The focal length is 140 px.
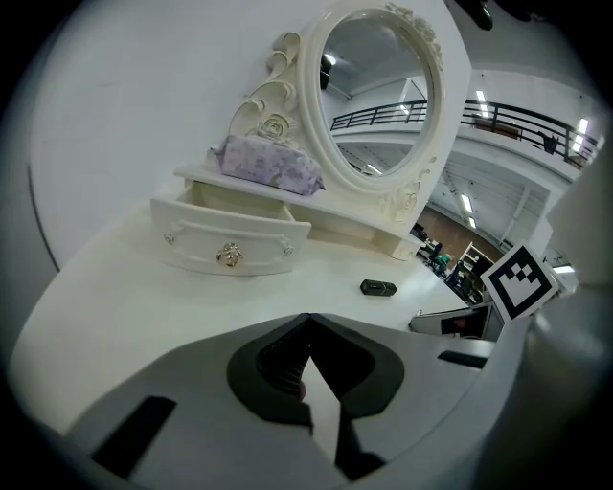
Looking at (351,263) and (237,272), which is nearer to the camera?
(237,272)

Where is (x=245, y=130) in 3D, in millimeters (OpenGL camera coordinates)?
(-120, 221, -226)

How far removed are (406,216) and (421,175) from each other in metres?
0.17

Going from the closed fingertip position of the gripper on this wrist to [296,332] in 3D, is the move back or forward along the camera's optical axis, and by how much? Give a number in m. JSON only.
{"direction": "back", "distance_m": 0.026}

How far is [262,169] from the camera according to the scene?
188mm

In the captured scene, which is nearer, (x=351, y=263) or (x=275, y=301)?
(x=275, y=301)

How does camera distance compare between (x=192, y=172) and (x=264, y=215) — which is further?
(x=264, y=215)

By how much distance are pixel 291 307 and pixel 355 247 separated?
0.957 feet

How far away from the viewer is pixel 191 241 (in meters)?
0.12

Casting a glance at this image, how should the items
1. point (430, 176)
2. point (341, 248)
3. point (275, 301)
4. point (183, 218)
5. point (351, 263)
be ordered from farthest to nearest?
point (430, 176)
point (341, 248)
point (351, 263)
point (275, 301)
point (183, 218)

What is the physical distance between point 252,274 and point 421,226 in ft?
24.93

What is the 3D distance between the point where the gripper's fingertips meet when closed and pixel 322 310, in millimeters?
62

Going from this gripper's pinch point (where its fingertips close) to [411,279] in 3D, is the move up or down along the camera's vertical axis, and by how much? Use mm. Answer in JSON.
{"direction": "down", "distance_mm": 49}

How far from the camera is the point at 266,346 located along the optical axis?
0.06 m

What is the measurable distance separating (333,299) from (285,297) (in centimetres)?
6.8

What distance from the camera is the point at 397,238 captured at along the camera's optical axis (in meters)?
0.43

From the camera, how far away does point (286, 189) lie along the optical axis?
22.2 cm

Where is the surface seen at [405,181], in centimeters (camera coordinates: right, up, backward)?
(33.4, 21.5, -41.6)

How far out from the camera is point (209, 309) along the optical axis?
0.368ft

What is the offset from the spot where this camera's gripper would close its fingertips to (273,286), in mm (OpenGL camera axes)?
(-49, 2, -59)

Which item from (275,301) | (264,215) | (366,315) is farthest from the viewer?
(264,215)

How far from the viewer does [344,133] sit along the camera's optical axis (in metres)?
5.19

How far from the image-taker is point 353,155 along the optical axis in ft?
18.35

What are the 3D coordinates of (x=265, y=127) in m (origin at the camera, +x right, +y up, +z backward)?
(-0.079, 0.220, -0.224)

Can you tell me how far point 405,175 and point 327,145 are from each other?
31.3cm

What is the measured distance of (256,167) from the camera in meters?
0.18

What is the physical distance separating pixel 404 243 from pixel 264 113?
0.52 metres
